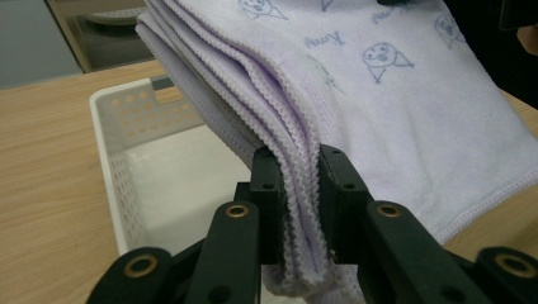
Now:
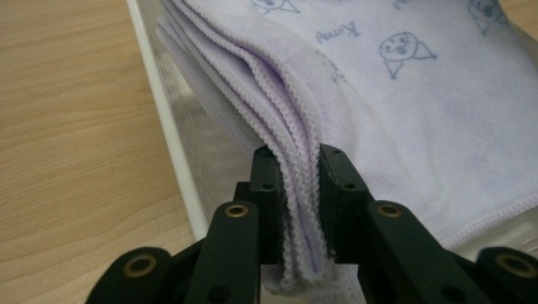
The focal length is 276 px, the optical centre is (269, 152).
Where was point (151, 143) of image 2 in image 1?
[108, 223]
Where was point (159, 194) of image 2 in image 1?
[111, 262]
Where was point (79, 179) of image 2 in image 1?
[47, 255]
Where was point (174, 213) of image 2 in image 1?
hidden
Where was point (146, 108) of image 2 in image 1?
[106, 195]
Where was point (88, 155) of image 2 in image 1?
[56, 235]
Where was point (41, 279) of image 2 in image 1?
out of view
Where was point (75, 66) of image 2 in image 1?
[51, 164]
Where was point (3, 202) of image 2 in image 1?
out of view
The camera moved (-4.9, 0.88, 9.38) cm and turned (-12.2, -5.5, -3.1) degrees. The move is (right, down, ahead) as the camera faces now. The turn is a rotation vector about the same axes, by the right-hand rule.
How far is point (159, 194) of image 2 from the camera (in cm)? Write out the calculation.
In image 1: (111, 262)
Lens distortion: small
With the camera's turn undone = (111, 262) rotated by (12.2, 5.5, 3.1) degrees = (148, 188)
Parallax in x = 148 - 159 = -11 px
Pixels from centre = 148 - 269 = -121 px
Depth = (focal length · move right - pixels from centre · move ahead) / parallax = (276 · (-4.9) - (-121) · 9.38) / (-11) = (-1352.4 - (-1134.98)) / (-11) = -217.42 / (-11) = 19.8 cm
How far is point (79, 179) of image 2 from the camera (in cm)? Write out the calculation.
In image 1: (47, 255)
Lens distortion: small
With the camera's turn undone = (47, 255) rotated by (12.2, 5.5, 3.1) degrees = (94, 178)
Parallax in x = 94 - 79 = 15 px
Pixels from centre = 94 - 269 = -175 px
Depth = (focal length · move right - pixels from centre · move ahead) / parallax = (276 · (-4.9) - (-175) · 9.38) / 15 = (-1352.4 - (-1641.5)) / 15 = 289.1 / 15 = 19.3 cm
